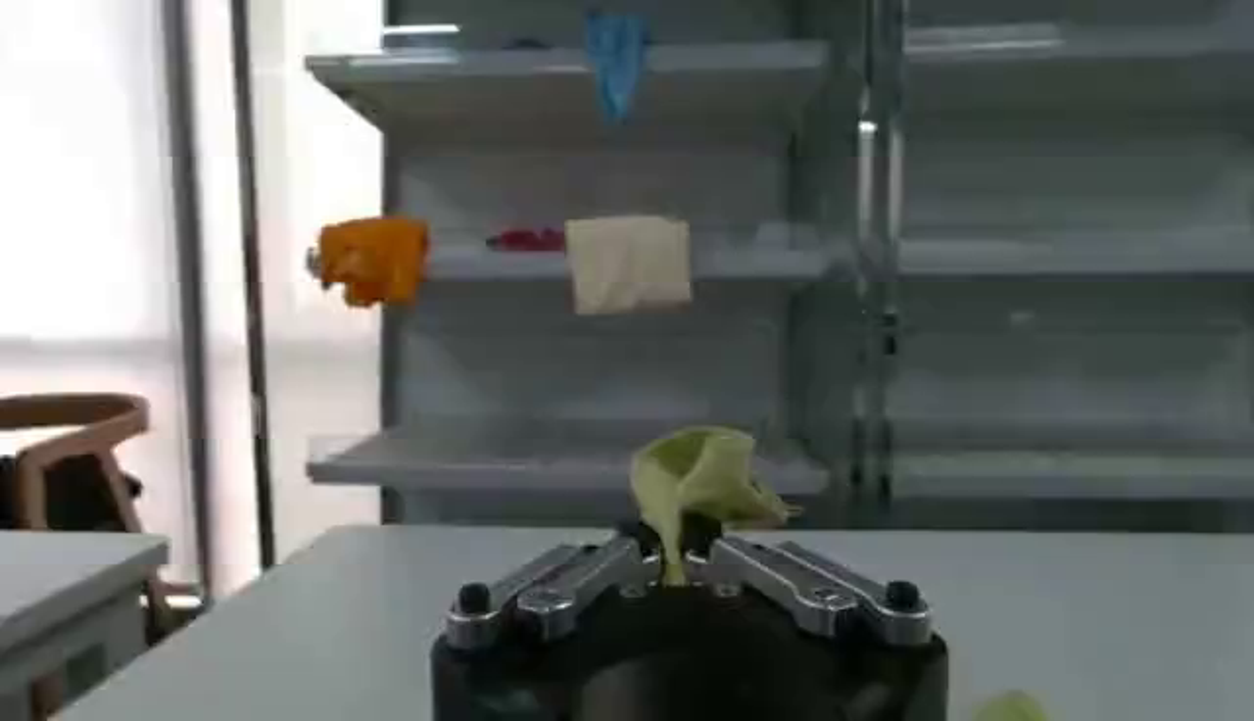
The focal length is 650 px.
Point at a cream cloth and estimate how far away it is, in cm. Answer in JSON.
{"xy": [624, 251], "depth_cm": 106.6}
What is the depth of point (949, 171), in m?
1.399
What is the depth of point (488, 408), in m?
1.477
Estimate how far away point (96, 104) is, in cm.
175.9
